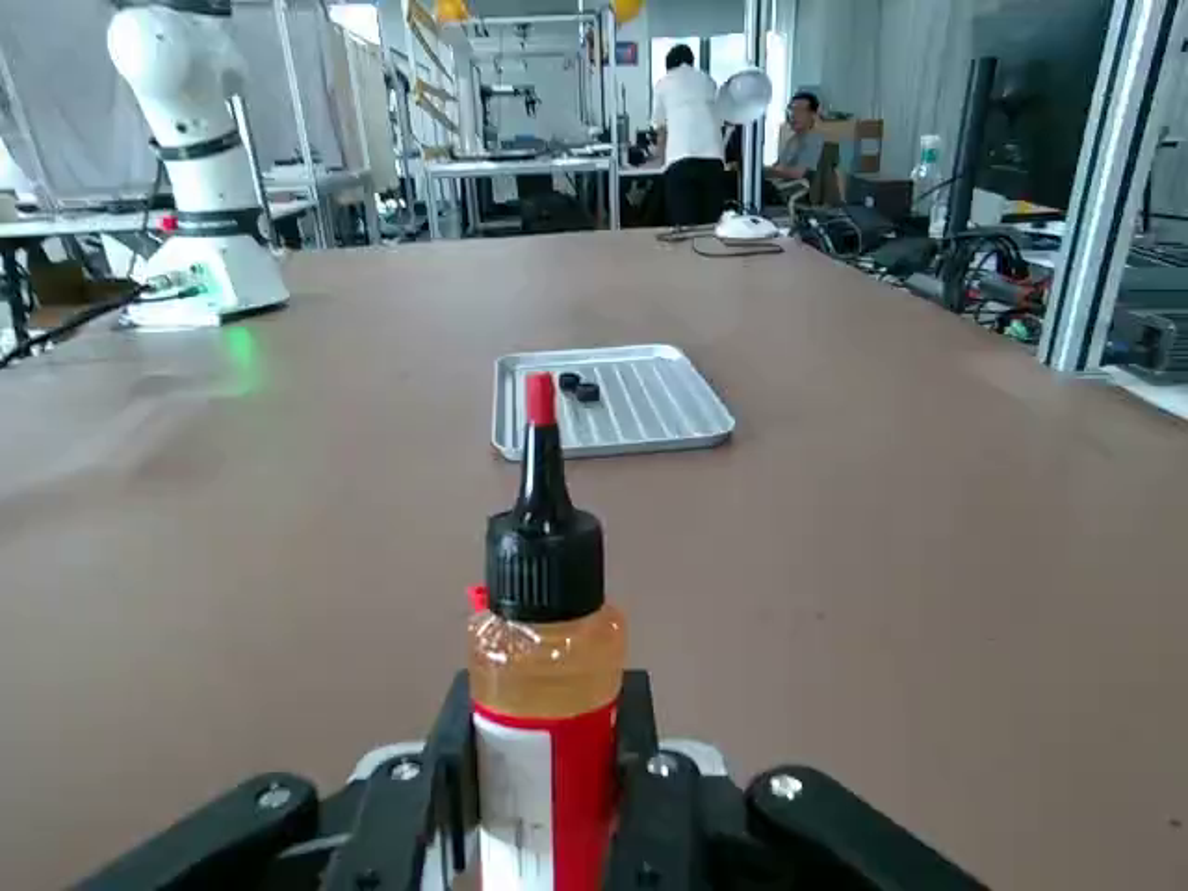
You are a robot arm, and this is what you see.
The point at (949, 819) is zero centimetres above the work surface.
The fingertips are thirteen centimetres off the work surface.
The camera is twenty-four centimetres above the work surface.
